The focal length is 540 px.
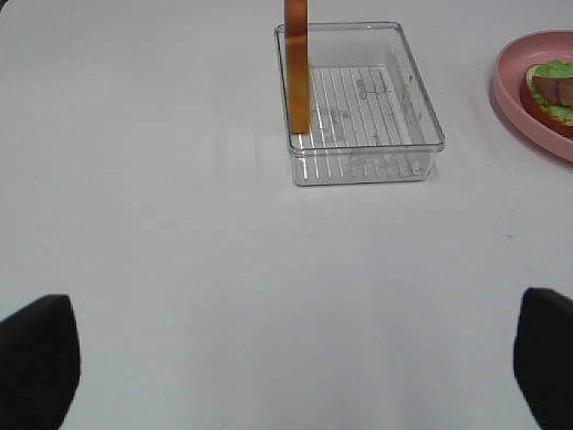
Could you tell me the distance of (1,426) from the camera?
94mm

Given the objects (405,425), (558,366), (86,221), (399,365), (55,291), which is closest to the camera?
(558,366)

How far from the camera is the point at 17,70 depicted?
1.857ft

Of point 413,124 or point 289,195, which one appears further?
point 413,124

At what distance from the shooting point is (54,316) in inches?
4.36

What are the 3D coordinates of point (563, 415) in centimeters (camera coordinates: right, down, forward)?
(5.2, 3.8, 10.5)

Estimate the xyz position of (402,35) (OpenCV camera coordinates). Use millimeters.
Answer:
(117, -181, 542)

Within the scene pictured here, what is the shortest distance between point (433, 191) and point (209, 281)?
21.0 cm

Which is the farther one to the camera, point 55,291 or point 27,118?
point 27,118

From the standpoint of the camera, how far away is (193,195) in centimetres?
46.7

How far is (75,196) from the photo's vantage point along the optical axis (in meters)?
0.461

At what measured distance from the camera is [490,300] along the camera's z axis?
0.411m

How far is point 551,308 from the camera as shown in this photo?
107mm

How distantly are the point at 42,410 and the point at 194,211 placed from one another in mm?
352

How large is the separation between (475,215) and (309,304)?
169 millimetres

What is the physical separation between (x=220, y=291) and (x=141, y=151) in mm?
167

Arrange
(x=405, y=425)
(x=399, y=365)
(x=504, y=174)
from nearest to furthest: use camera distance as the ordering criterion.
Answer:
(x=405, y=425) < (x=399, y=365) < (x=504, y=174)

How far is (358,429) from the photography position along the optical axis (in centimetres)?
34.8

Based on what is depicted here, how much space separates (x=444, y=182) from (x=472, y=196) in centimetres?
2.7

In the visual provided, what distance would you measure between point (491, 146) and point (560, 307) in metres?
0.444

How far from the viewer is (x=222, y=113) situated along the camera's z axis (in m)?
0.535

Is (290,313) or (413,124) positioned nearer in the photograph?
(290,313)

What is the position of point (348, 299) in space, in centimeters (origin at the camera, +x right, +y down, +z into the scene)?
(4.6, 6.2, 40.7)
